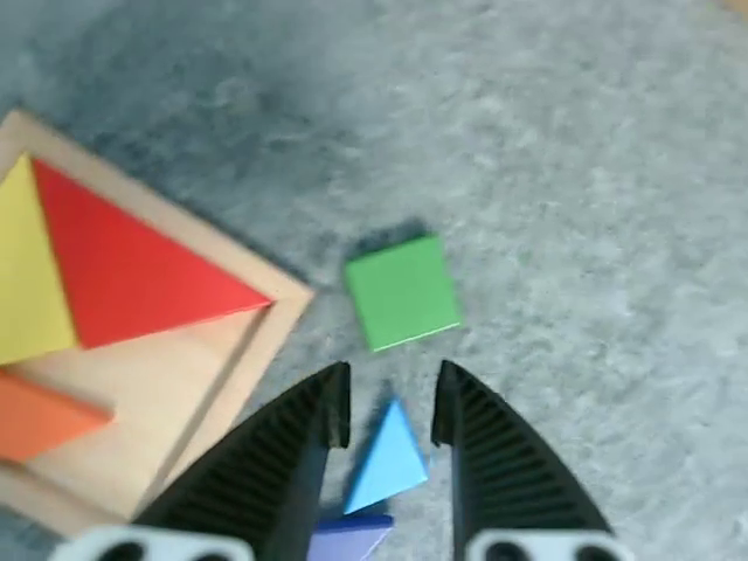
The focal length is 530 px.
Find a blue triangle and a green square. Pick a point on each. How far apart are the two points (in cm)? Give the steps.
Blue triangle: at (385, 458), depth ≈ 19.5 cm
Green square: at (403, 291), depth ≈ 19.2 cm
Difference across the image ≈ 6.2 cm
Depth difference = 19.5 - 19.2 = 0.3 cm
Straight-line distance = √(difference across the image² + depth difference²) = √(6.2² + 0.3²) = 6.2 cm
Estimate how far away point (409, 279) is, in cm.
19.2
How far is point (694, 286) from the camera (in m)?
0.212
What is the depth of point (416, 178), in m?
0.200
